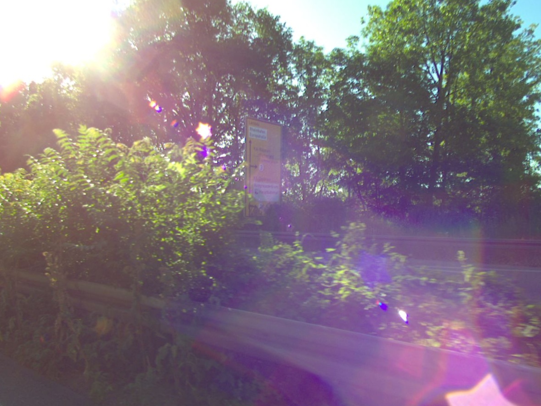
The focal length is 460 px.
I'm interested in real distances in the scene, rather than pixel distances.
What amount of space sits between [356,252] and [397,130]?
79.8 ft

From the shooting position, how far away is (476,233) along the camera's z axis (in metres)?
16.4

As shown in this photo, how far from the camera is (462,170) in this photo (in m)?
24.6

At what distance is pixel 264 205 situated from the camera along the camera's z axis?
25.2 m

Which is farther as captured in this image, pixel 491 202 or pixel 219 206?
pixel 491 202

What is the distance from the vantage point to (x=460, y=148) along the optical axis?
73.1 ft

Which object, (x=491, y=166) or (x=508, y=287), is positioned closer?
(x=508, y=287)

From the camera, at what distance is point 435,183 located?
82.0 feet

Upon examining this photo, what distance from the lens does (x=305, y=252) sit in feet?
14.0

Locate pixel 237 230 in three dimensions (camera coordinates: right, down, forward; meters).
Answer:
(-0.28, 0.22, 3.82)

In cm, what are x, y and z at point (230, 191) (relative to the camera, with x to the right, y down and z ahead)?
(-36, -10, 416)

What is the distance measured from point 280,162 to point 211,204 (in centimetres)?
2184

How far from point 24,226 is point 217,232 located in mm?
2580

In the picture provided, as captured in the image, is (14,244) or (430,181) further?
(430,181)

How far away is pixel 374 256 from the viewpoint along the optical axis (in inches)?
134

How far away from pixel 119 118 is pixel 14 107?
21.5 m

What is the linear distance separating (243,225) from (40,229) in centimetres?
278

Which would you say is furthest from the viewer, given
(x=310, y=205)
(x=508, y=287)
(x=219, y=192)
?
(x=310, y=205)

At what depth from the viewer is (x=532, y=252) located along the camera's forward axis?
49.8 feet

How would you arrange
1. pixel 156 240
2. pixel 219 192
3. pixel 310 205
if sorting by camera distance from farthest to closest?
pixel 310 205, pixel 156 240, pixel 219 192

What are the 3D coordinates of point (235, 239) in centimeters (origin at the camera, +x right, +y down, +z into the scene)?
(-30, 31, 393)

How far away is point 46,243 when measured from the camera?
5312mm

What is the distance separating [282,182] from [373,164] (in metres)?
5.13
